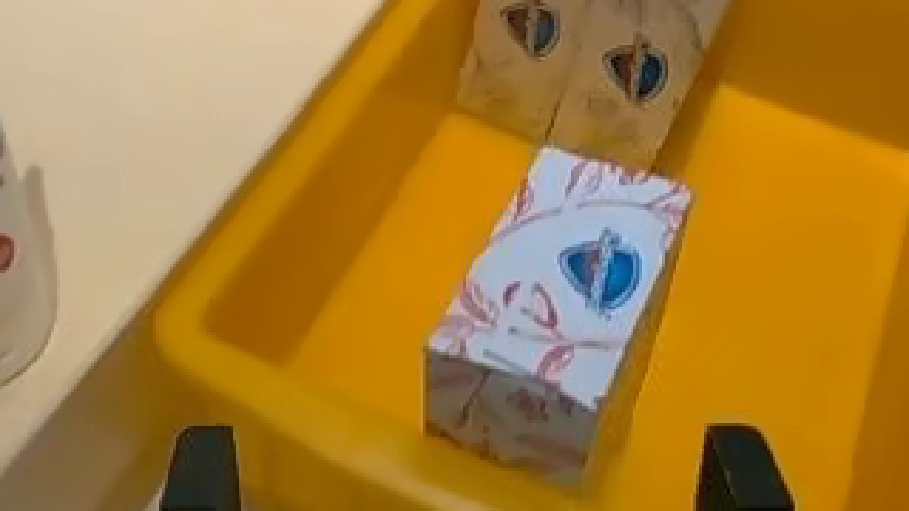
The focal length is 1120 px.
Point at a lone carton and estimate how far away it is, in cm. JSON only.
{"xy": [563, 305], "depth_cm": 21.7}
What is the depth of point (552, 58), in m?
0.353
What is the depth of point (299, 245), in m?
0.293
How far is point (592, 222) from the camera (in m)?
0.230
